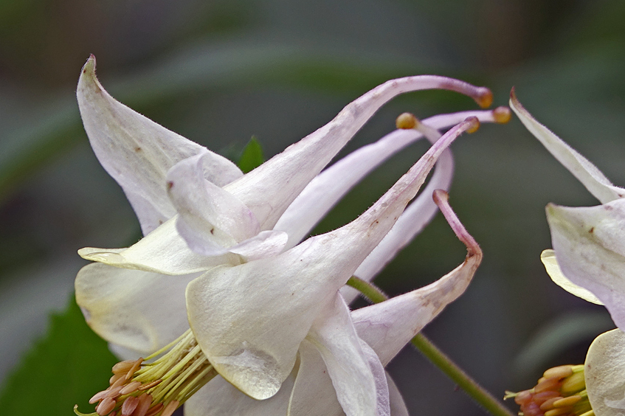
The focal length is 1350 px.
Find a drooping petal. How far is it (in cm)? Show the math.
Position in the image: (286, 293)
Opposite edges: (209, 359), (458, 126)
Apparent size = √((458 - 209)² + (359 - 126)²) = 341 px
Real size ≈ 2.9 cm
Depth = focal length · real size / apparent size = 1350 · 2.9 / 341 = 11.5 cm
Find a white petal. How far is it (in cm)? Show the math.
Position in the image: (324, 147)
Opposite edges: (243, 201), (442, 76)
Apparent size = √((442 - 243)² + (201 - 76)²) = 235 px
Real size ≈ 2.1 cm
Depth = focal length · real size / apparent size = 1350 · 2.1 / 235 = 12.1 cm
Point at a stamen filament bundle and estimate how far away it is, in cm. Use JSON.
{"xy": [147, 396], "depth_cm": 12.8}
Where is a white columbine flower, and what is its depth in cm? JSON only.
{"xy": [264, 293], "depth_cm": 11.6}
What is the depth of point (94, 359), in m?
0.15
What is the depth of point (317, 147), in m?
0.12
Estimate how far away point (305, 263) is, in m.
0.12
